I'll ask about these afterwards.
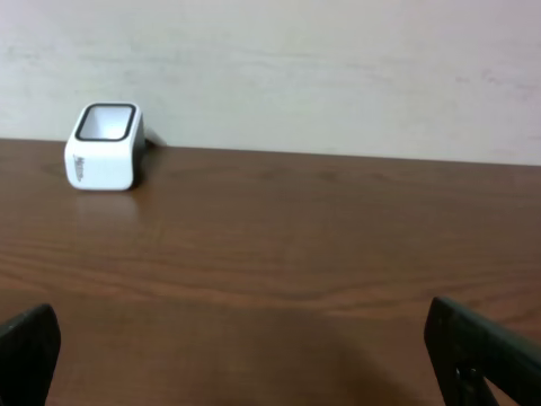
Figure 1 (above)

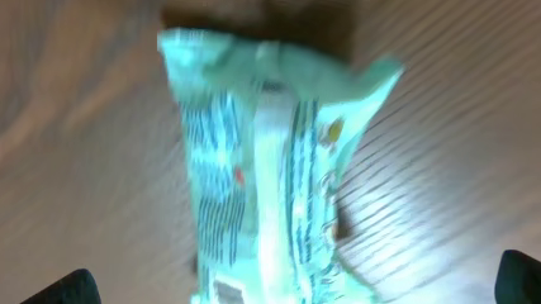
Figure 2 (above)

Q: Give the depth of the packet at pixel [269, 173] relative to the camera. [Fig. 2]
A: 13.3cm.
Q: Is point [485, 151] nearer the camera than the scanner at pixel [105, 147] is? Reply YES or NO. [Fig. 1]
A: NO.
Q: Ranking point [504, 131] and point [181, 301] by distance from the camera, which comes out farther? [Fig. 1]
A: Point [504, 131].
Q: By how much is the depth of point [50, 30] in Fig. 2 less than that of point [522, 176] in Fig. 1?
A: 41.5cm.
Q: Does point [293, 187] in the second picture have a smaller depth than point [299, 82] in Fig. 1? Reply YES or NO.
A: YES.
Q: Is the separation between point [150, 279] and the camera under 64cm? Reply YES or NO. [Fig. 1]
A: YES.
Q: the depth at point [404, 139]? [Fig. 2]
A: 17.4cm.
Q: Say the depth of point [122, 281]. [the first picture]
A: 32.8cm.
